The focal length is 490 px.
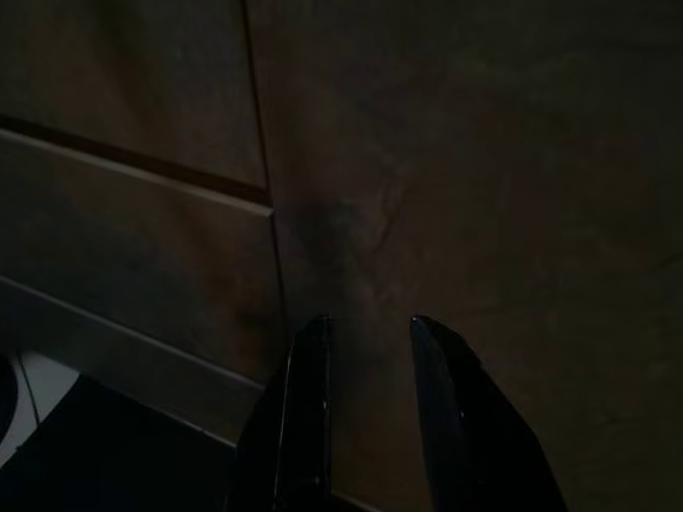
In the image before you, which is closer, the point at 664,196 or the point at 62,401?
the point at 664,196

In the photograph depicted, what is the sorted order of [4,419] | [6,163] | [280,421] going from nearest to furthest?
1. [280,421]
2. [6,163]
3. [4,419]

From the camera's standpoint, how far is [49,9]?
0.780ft

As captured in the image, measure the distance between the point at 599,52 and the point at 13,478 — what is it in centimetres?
94.0

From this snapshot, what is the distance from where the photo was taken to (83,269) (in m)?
0.442

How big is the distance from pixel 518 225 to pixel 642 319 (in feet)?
0.242

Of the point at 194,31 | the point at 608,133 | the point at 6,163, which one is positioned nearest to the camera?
the point at 608,133

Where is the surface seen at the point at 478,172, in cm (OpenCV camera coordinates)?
(5.7, -3.5, 20.3)

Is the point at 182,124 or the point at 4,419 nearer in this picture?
the point at 182,124

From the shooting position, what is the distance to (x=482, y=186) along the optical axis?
0.678 ft

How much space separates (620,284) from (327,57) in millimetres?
160

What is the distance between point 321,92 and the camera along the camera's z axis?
207mm

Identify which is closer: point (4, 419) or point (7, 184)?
point (7, 184)

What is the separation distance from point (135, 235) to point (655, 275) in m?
0.327

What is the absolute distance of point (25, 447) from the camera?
2.532 feet

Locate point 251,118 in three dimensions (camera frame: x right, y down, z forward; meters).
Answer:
(-0.044, -0.067, 0.234)

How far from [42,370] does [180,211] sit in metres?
0.688

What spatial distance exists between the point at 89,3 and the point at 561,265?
9.87 inches

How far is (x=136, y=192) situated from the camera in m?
0.318

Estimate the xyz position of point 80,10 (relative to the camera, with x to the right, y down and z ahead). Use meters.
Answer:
(-0.126, -0.119, 0.230)

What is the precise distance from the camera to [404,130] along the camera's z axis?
20.4cm

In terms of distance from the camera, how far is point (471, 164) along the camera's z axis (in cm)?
20.2

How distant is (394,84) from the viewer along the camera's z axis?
191 mm
